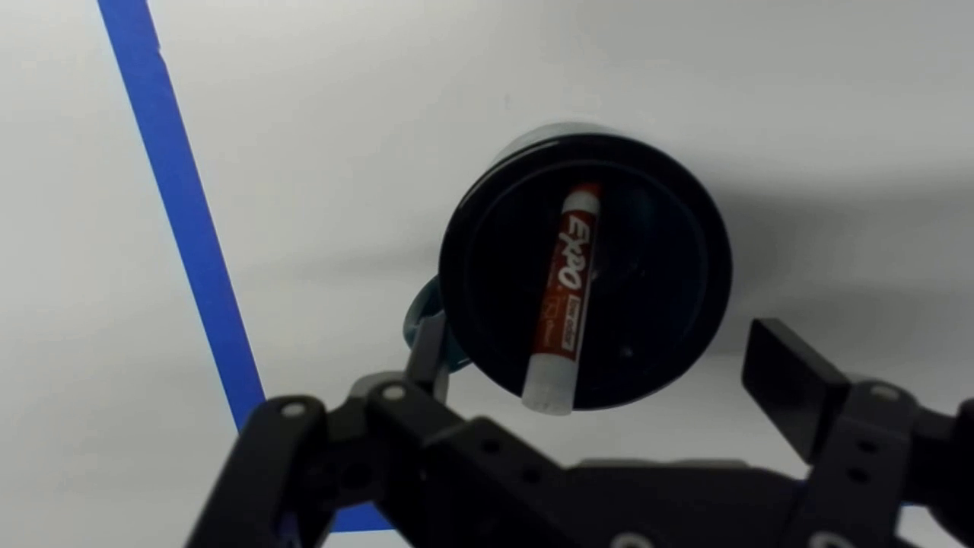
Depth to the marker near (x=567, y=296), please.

Maybe 207 millimetres.

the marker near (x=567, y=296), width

Looks like 16 millimetres.

